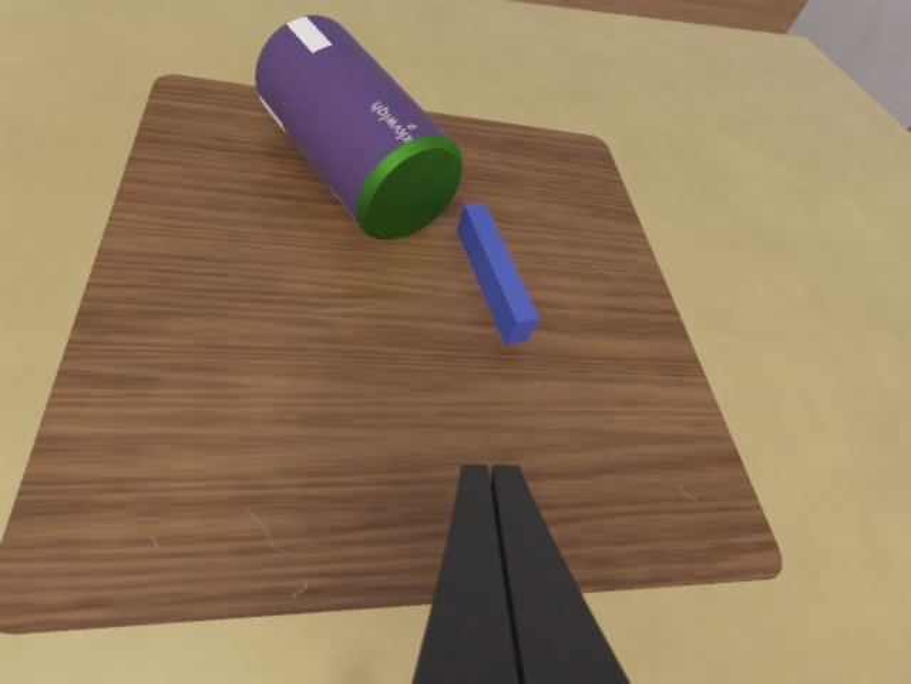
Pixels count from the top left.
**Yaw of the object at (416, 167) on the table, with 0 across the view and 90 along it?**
54 degrees

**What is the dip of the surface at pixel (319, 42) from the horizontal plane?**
12 degrees

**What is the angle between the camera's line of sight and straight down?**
39 degrees

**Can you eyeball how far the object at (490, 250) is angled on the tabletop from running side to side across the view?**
72 degrees

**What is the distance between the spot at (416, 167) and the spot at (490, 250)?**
59 mm

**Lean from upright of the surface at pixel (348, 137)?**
39 degrees

